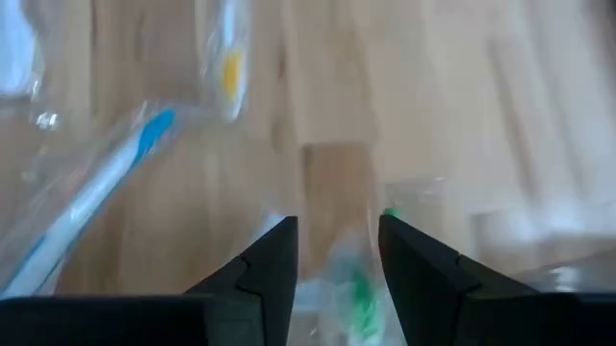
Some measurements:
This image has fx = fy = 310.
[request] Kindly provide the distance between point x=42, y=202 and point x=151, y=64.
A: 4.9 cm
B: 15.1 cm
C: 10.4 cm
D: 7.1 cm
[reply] D: 7.1 cm
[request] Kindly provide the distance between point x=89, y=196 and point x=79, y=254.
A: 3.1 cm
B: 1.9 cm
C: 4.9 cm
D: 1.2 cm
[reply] A: 3.1 cm
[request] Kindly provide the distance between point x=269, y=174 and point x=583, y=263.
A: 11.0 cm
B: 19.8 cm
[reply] B: 19.8 cm
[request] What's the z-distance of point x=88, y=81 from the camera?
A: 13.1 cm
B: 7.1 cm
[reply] A: 13.1 cm
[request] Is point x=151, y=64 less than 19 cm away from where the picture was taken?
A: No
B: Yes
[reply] B: Yes
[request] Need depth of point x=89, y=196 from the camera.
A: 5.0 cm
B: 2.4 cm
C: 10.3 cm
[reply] C: 10.3 cm
